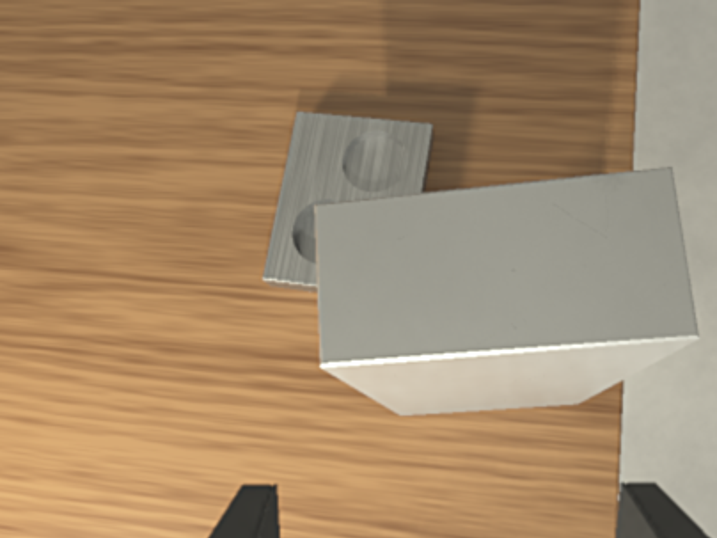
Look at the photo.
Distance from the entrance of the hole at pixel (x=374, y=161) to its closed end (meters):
0.008 meters
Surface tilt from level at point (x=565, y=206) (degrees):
0 degrees
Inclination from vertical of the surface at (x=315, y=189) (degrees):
90 degrees
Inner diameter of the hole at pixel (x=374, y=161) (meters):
0.041 meters
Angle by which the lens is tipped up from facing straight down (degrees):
19 degrees
